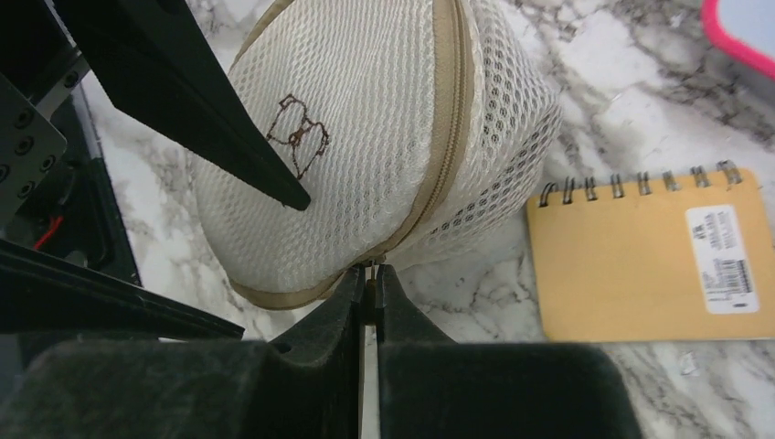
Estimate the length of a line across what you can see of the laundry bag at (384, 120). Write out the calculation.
Physical size ≈ 15.0 cm
Edges: (194, 184), (536, 70)
Size in pixels = sqrt((536 - 194)^2 + (184 - 70)^2) = 360 px
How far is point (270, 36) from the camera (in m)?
0.165
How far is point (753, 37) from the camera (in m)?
0.177
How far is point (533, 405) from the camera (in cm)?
3.1
